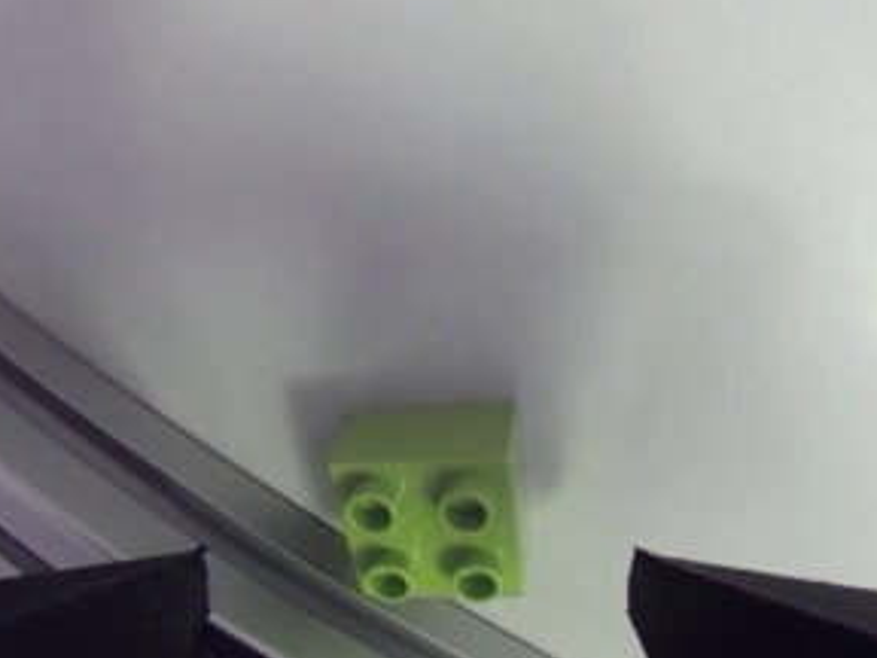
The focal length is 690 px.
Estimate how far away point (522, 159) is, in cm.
10.5
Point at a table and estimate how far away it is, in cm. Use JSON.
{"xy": [759, 184], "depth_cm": 9.9}
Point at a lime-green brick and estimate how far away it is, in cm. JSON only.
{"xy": [430, 501], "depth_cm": 11.4}
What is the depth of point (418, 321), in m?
0.122
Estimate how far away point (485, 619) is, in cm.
15.3
